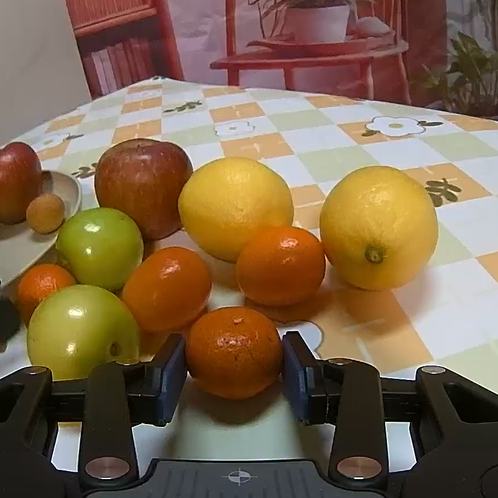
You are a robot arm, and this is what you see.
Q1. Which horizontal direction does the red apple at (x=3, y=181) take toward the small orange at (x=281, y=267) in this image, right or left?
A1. right

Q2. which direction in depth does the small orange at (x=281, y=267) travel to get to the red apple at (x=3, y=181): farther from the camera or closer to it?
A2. farther

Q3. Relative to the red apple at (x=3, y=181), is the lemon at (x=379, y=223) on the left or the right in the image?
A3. right

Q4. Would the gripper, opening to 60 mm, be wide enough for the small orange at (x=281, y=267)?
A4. yes

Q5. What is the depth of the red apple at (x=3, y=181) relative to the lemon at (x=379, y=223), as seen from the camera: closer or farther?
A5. farther

